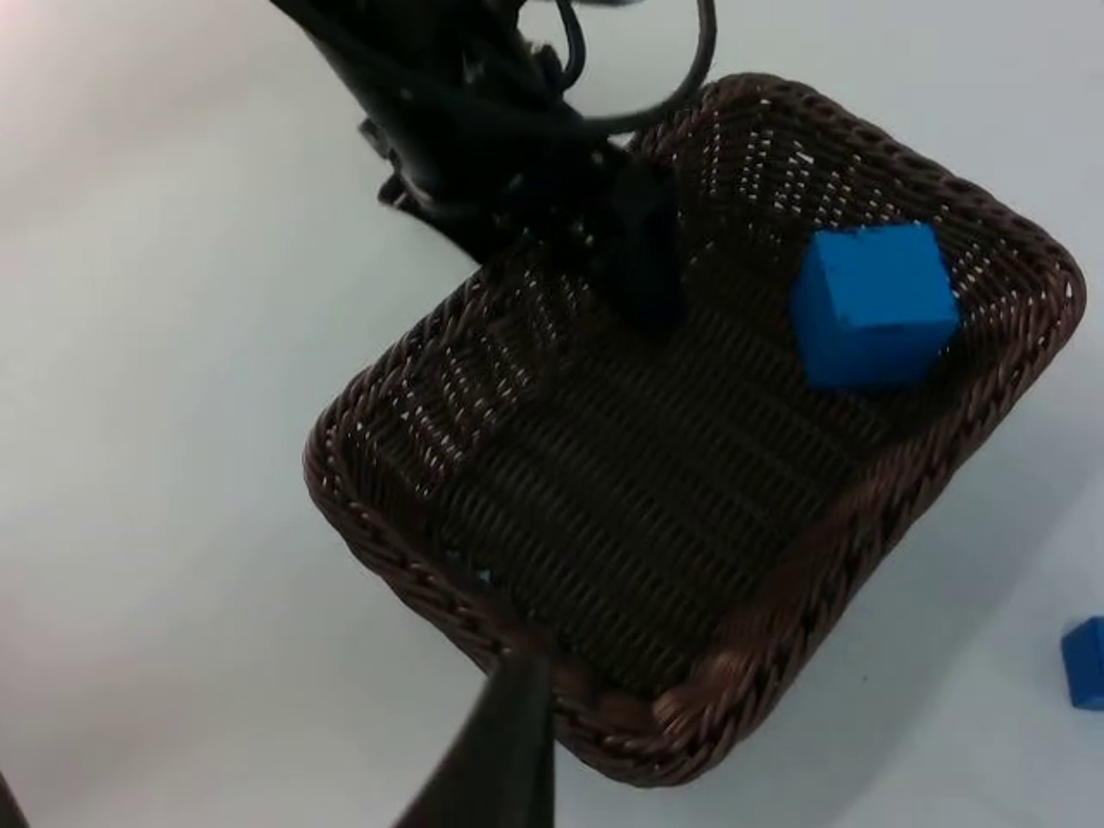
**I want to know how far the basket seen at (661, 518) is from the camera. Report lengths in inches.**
The depth is 17.4 inches.

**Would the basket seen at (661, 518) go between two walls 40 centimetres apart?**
yes

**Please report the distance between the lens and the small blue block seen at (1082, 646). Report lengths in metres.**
About 0.412 metres.

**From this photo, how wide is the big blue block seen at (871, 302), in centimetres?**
Just about 7.0 centimetres.

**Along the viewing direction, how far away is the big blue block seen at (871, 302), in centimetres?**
It's 42.7 centimetres away.

